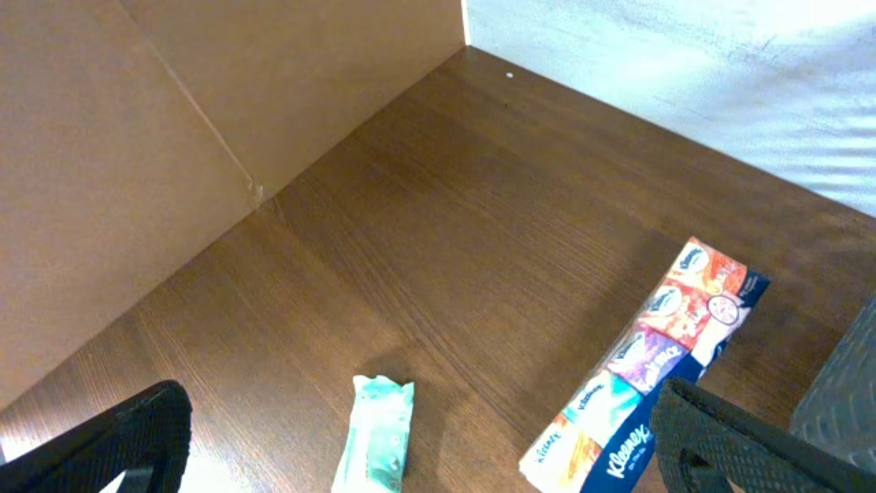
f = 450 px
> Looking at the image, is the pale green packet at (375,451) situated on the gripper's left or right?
left
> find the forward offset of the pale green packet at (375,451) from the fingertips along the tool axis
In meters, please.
about 0.194 m
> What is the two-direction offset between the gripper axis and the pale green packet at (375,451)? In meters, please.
0.054 m to the left, 0.253 m down
